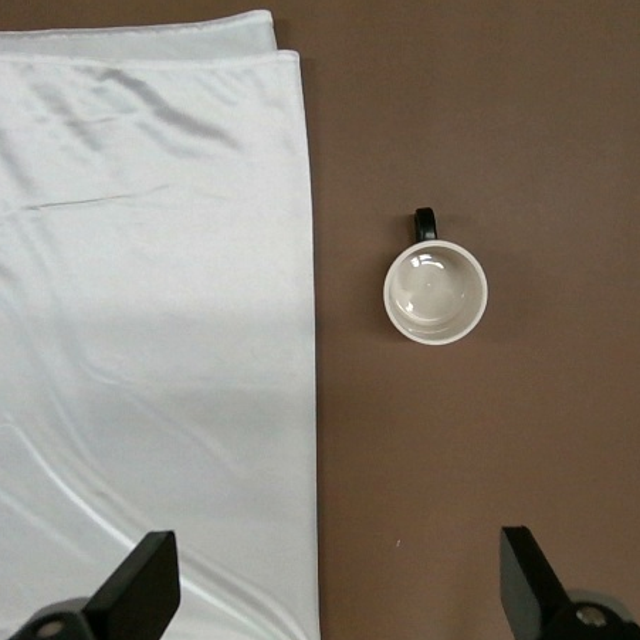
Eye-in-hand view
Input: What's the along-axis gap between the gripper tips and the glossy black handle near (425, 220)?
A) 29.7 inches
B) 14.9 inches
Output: B)
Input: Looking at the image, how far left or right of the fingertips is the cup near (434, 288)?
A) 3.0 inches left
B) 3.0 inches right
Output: B)
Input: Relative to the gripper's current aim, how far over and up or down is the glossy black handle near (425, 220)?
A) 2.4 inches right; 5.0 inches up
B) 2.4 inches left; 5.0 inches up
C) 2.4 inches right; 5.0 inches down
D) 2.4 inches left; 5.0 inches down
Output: A)
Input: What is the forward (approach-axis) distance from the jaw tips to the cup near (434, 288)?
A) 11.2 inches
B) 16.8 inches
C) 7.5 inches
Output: B)
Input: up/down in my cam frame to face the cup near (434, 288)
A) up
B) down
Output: A)
